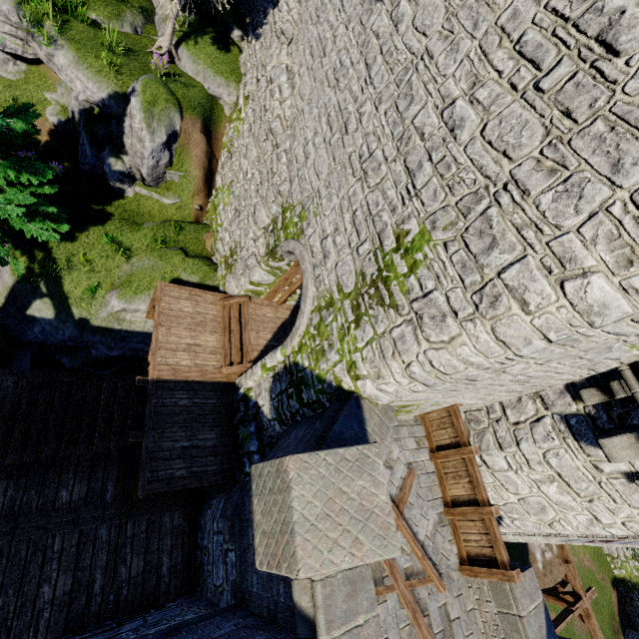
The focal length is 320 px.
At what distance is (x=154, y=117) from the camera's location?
1059 cm

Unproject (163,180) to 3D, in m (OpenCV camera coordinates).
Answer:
(-5.87, -5.23, 12.00)

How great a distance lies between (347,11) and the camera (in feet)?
27.6

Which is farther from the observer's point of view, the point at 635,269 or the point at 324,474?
the point at 324,474

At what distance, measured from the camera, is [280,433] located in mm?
8672

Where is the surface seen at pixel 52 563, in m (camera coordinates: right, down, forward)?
(-6.41, 5.86, 7.67)

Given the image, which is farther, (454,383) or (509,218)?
(454,383)

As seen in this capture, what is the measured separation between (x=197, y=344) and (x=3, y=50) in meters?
11.7

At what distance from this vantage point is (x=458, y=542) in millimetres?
7145

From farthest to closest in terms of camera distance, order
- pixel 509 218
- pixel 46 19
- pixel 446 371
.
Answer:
pixel 46 19 > pixel 446 371 > pixel 509 218

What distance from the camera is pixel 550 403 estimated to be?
7.45 metres

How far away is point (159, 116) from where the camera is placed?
34.9ft

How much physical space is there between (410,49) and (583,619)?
19.9 m

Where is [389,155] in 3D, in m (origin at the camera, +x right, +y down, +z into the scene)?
(1.37, -3.20, 6.22)

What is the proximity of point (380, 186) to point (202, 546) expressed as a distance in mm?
10546

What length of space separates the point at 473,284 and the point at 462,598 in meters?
6.78

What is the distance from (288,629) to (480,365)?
466 cm

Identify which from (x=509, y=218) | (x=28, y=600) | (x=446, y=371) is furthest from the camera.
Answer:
(x=28, y=600)

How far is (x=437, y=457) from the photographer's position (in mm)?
7793

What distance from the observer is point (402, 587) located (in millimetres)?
5977

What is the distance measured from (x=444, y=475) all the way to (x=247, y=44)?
57.4 feet

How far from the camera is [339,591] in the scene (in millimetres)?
4352

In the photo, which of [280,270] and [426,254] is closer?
[426,254]
